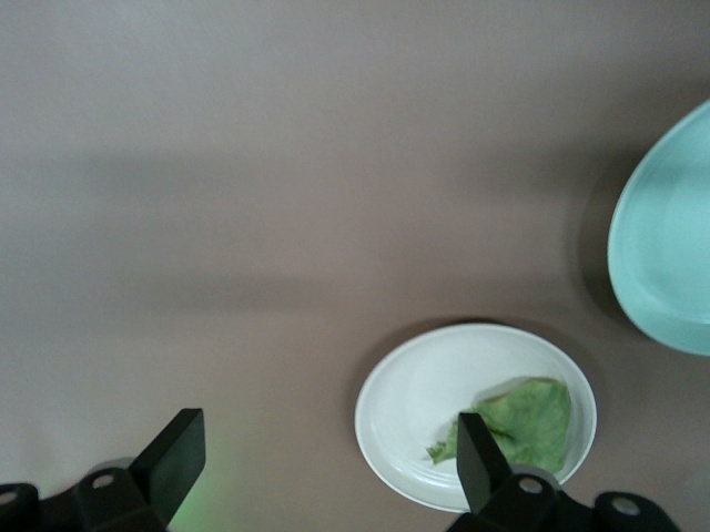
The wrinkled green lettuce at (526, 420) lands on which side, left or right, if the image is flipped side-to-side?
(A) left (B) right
(A) left
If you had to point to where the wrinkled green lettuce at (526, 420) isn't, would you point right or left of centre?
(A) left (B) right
(A) left
